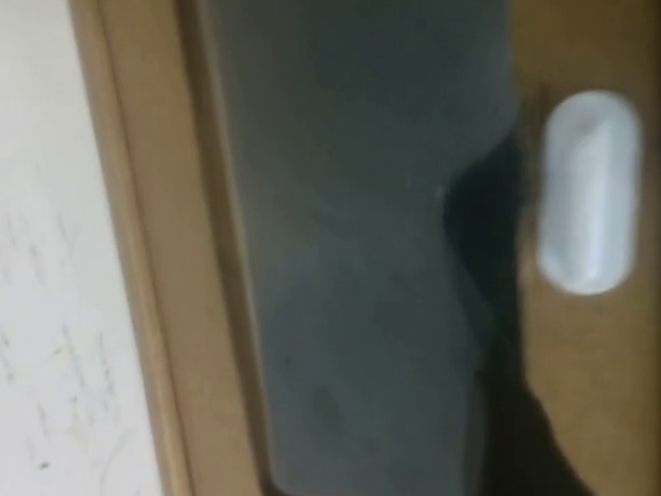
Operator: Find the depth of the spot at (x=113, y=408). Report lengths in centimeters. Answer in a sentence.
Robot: The distance from the camera to the spot at (x=113, y=408) is 20.9 centimeters.
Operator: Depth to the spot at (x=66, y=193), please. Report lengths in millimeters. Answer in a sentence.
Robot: From the viewpoint of this photo, the spot at (x=66, y=193) is 191 millimeters away.
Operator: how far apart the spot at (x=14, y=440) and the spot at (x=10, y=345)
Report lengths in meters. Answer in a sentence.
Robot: The vector from the spot at (x=14, y=440) to the spot at (x=10, y=345) has a length of 0.022 meters.
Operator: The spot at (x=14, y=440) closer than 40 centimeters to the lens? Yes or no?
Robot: yes
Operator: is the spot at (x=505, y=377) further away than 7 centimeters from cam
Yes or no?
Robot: yes
